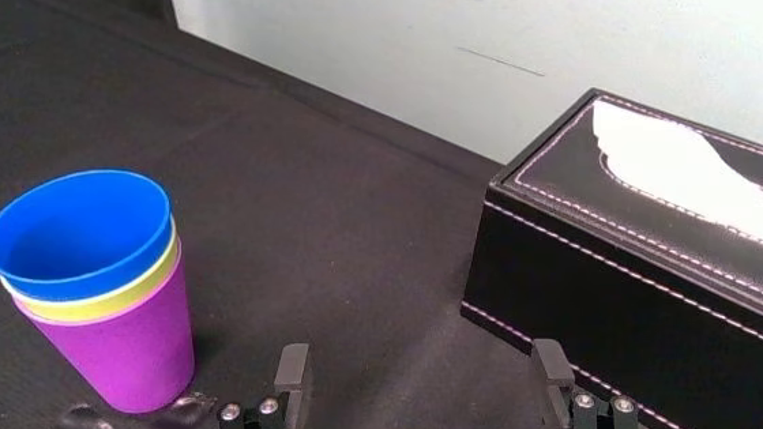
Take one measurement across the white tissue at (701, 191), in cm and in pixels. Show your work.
Real size ≈ 3.2 cm
Edges: (691, 216), (718, 153)
Size in the image = √((718 - 691)² + (216 - 153)²) = 69 px
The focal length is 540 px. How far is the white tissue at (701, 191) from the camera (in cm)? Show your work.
Depth = focal length × real size / size in the image = 540 × 3.2 / 69 = 25.0 cm
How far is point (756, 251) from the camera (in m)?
0.218
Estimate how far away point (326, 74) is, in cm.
86.9
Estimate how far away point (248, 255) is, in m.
0.334
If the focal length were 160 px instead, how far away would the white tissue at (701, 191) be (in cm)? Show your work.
Depth = focal length × real size / size in the image = 160 × 3.2 / 69 = 7.4 cm
